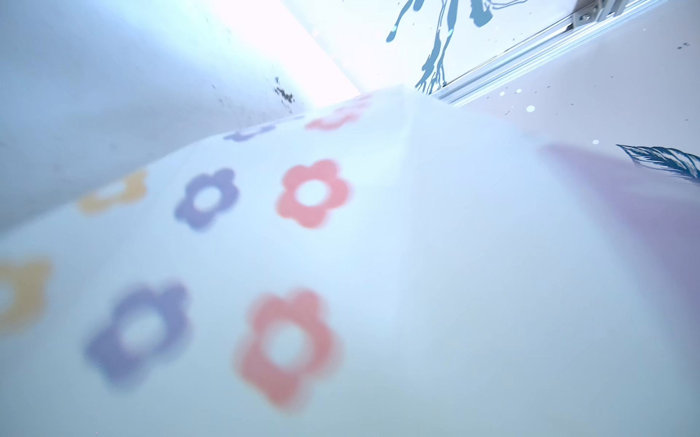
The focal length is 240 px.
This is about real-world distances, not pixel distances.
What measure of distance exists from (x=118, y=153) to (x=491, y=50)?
0.590m

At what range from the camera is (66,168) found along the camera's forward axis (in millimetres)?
96

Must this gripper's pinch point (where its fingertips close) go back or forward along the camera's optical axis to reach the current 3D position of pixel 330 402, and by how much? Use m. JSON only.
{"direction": "back", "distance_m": 0.035}

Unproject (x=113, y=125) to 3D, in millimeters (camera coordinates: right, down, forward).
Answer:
(-109, -38, 113)

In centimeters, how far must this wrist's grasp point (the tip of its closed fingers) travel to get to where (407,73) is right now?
51.0

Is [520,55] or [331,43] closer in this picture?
[331,43]

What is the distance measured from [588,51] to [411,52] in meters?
0.315

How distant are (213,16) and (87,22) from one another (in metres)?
0.098

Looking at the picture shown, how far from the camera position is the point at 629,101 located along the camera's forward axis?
40.0 centimetres

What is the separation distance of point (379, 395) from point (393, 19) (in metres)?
0.458

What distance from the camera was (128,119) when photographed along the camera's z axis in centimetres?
11.9

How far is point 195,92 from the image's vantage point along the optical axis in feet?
0.516

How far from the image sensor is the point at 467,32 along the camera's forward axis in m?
0.429

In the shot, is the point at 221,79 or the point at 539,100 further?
the point at 539,100

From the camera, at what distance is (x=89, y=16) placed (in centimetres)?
11.8

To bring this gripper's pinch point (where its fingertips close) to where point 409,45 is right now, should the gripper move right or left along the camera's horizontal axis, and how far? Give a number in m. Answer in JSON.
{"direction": "right", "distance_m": 0.108}

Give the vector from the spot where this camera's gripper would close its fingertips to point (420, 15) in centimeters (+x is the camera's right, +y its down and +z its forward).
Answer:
(11.3, -33.9, 28.9)

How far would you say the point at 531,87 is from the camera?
0.477m

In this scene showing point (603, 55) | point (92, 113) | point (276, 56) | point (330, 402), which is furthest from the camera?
point (603, 55)

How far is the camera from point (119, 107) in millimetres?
118

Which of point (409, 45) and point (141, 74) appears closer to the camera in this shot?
point (141, 74)

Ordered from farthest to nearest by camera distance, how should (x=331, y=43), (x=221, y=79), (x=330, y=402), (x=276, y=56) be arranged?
(x=331, y=43) → (x=276, y=56) → (x=221, y=79) → (x=330, y=402)

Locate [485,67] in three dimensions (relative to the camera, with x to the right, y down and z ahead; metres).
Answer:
(0.278, -0.276, 0.499)

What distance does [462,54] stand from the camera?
0.471 meters

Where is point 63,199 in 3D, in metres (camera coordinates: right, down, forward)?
(-0.108, -0.005, 0.093)

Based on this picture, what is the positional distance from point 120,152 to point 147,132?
18 mm

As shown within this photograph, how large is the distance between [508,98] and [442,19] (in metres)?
0.210
